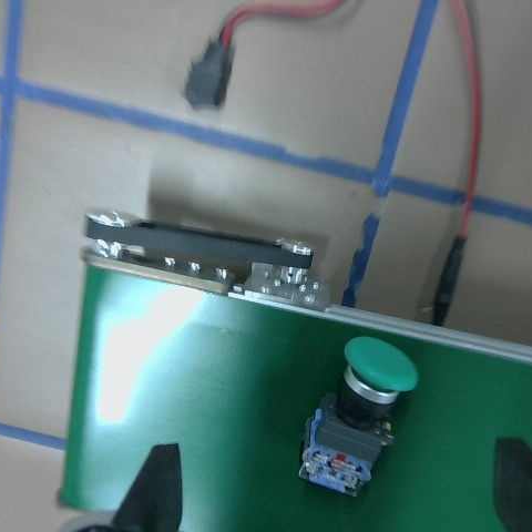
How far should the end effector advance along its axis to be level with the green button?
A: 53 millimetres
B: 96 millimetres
B
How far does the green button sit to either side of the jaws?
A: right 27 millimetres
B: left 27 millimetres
A
